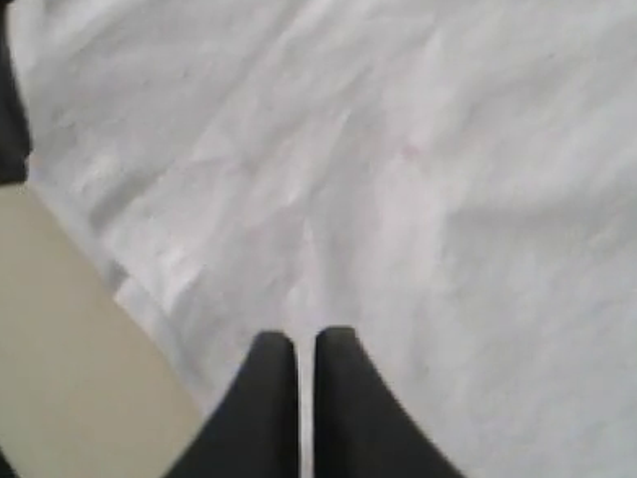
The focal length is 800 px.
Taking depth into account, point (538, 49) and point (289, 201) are 87 millimeters apart.
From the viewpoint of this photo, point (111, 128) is 280 millimeters away.
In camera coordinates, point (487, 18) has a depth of 227 millimeters.
